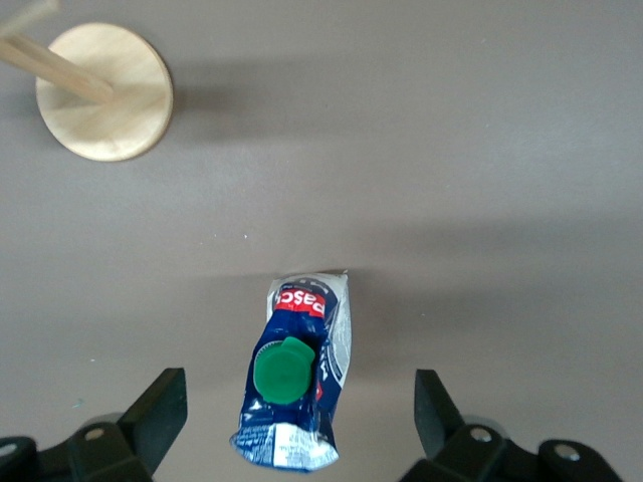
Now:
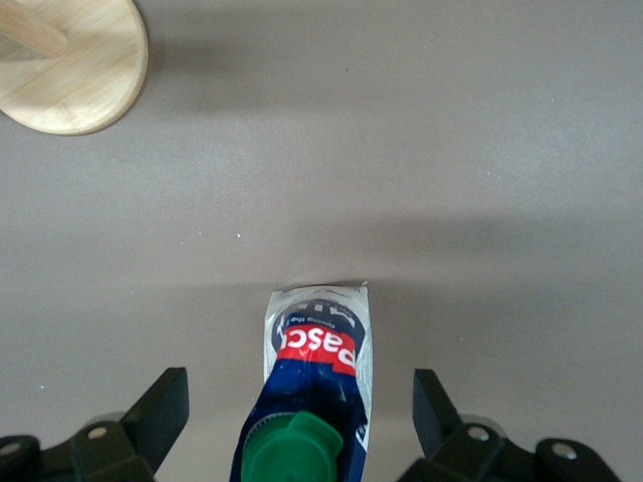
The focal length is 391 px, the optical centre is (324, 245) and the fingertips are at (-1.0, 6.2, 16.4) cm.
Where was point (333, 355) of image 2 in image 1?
[309, 308]
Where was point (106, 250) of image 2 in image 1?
[141, 250]
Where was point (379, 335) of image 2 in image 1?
[358, 313]
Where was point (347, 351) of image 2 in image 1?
[318, 304]
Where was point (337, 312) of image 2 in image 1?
[315, 284]
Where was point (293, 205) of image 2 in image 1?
[288, 211]
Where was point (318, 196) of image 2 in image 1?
[308, 204]
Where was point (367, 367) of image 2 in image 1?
[345, 333]
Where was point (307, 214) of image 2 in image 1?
[299, 218]
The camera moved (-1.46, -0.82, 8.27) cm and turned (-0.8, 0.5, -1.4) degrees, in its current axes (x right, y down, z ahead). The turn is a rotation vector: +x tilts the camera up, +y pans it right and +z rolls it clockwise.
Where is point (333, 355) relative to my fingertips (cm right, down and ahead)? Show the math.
Match in image 1: (309, 308)
Lens distortion: small
Without the rotation = (309, 308) rotated by (0.8, -0.5, 1.4) degrees = (304, 302)
Parallax in y = 302 − 355 = -53 px
Pixels from centre = 302 − 245 = 57 px
Depth = (focal length × move down − pixels from centre × move ahead) ÷ parallax = (391 × (-0.82) − 57 × 8.27) ÷ (-53) = (-320.62 − 471.39) ÷ (-53) = -792.01 ÷ (-53) = 14.9 cm
Right of the camera = (x − centre x) × depth ÷ focal length = (333 − 324) × 14.9 ÷ 391 = 0.3 cm
Down from the camera = (y − centre y) × depth ÷ focal length = (355 − 245) × 14.9 ÷ 391 = 4.2 cm
From the fingertips = (right, down, depth) − fingertips = (0.3, 4.2, 14.9) − (-1.0, 6.2, 16.4) = (1.3, -2.0, -1.5) cm
Between the fingers? no
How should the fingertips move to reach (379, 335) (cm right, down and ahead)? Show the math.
Match in image 1: (358, 313)
Lens distortion: small
Without the rotation = (358, 313) rotated by (0.8, -0.5, 1.4) degrees = (353, 308)
Parallax in y = 308 − 335 = -27 px
Pixels from centre = 308 − 245 = 63 px
Depth = (focal length × move down − pixels from centre × move ahead) ÷ parallax = (391 × (-0.82) − 63 × 8.27) ÷ (-27) = (-320.62 − 521.01) ÷ (-27) = -841.63 ÷ (-27) = 31.2 cm
Right of the camera = (x − centre x) × depth ÷ focal length = (379 − 324) × 31.2 ÷ 391 = 4.4 cm
Down from the camera = (y − centre y) × depth ÷ focal length = (335 − 245) × 31.2 ÷ 391 = 7.2 cm
From the fingertips = (right, down, depth) − fingertips = (4.4, 7.2, 31.2) − (-1.0, 6.2, 16.4) = (5.4, 1.0, 14.8) cm
Between the fingers? no
